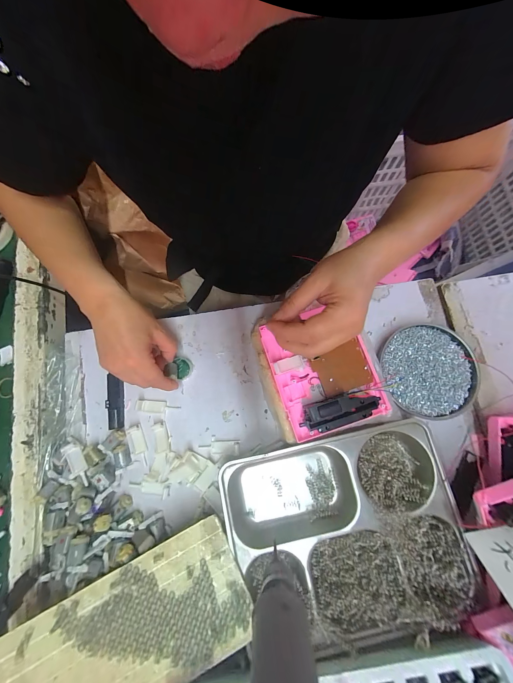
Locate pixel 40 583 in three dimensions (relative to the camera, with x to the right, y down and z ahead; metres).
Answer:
(-0.274, 0.307, 0.305)

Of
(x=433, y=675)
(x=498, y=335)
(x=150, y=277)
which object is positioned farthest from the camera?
(x=150, y=277)

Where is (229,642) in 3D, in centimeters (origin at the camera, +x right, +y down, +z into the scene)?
(-3.0, 33.5, 26.7)

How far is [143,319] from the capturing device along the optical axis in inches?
11.40

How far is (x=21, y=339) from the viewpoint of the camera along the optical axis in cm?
36.6

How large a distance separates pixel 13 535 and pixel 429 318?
26.14 inches

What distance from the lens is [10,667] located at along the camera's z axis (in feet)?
0.814

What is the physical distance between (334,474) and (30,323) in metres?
0.502

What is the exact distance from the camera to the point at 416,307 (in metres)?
0.396

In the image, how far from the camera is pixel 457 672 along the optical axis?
0.784 feet

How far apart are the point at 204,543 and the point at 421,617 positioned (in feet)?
0.828

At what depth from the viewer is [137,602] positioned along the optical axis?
270 mm

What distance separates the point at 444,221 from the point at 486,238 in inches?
42.03

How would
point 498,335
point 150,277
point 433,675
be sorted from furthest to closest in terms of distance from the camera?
point 150,277 → point 498,335 → point 433,675

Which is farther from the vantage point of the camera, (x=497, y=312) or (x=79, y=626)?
(x=497, y=312)

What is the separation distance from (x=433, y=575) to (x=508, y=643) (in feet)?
0.225

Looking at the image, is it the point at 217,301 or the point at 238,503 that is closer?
the point at 238,503

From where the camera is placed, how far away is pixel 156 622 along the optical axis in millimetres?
268

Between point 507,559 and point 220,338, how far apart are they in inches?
15.89

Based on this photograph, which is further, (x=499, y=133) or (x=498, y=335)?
(x=498, y=335)

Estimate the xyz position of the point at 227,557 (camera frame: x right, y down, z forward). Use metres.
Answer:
(-0.035, 0.256, 0.285)

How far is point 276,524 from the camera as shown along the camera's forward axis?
32.1cm

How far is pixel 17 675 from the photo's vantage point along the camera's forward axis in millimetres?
248
